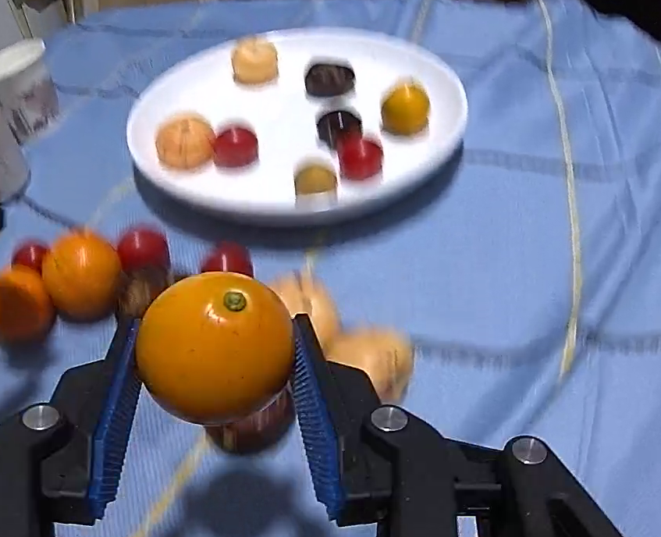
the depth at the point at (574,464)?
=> It's about 7 inches away.
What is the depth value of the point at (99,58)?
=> The camera is 20 inches from the point at (99,58).
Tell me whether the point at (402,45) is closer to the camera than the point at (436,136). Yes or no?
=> no
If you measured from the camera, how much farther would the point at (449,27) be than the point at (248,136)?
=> It's 7 inches farther away.
